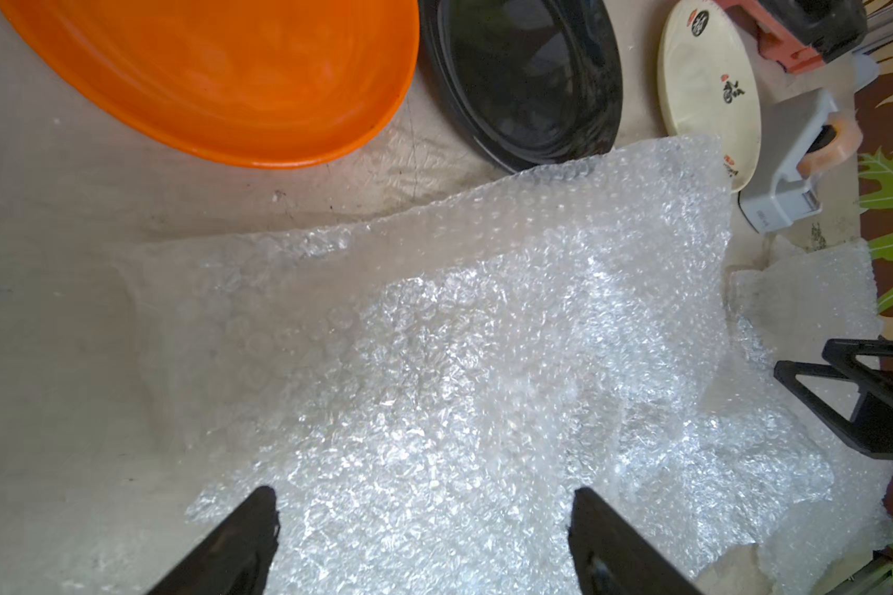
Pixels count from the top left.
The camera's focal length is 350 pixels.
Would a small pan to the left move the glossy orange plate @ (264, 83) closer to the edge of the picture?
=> no
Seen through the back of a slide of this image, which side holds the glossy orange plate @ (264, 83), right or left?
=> right
